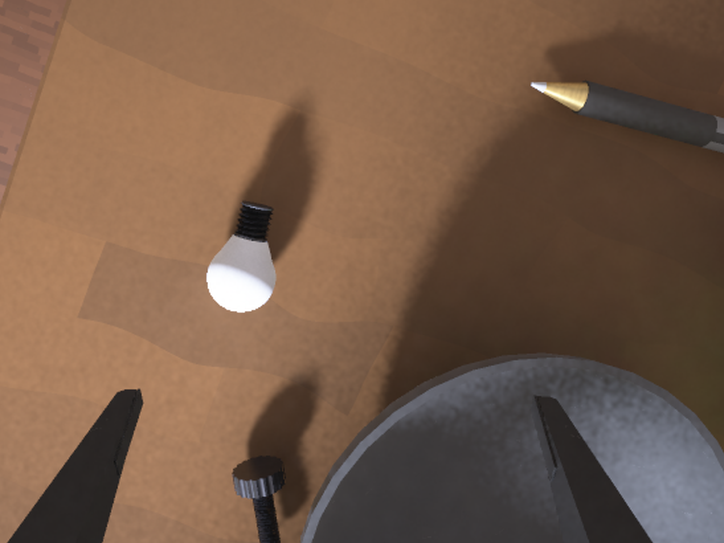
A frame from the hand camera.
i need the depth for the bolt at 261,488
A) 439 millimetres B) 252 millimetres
B)
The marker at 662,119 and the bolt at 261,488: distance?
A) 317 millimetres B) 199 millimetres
B)
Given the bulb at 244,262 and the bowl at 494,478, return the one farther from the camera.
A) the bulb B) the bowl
B)
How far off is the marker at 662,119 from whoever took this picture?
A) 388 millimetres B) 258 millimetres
B)
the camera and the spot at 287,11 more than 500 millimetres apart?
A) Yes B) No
B)
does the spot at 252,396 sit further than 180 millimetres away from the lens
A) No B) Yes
B)
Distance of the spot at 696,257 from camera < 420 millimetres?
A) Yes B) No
A)
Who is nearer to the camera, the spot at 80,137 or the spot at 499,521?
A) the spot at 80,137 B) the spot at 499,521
A)
